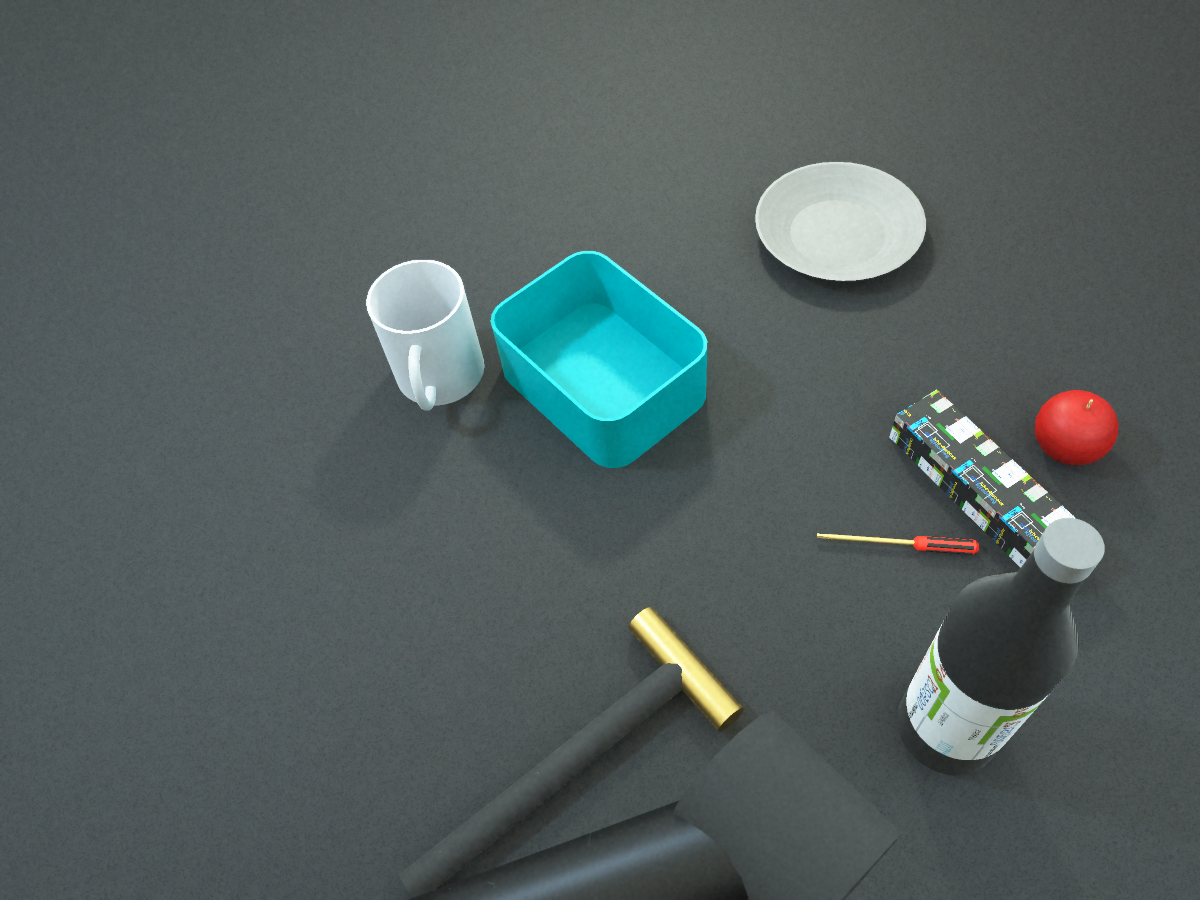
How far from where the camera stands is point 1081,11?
123.4 cm

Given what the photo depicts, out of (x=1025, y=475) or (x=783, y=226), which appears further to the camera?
(x=783, y=226)

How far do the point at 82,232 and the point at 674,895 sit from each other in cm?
104.6

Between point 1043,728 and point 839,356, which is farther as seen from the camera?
point 839,356

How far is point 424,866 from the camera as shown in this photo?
0.71 m

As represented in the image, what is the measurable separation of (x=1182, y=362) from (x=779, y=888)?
0.74 metres

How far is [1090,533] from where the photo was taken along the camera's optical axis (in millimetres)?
517

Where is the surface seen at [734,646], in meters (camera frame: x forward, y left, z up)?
(0.814, -0.110, -0.161)

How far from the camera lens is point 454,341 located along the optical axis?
0.91 metres

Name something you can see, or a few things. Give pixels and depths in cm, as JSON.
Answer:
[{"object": "bottle", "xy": [998, 654], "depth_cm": 58.3}, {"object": "screwdriver", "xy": [919, 543], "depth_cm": 83.9}]

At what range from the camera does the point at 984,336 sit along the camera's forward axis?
3.179 ft

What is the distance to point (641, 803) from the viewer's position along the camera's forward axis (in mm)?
751

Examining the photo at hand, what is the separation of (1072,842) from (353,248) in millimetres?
885

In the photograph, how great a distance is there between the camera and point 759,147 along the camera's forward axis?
3.747ft

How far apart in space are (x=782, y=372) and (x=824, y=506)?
0.501 ft

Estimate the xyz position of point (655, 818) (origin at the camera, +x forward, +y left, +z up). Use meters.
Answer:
(0.475, -0.027, -0.177)

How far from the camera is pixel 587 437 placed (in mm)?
895

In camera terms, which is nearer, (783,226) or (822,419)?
(822,419)
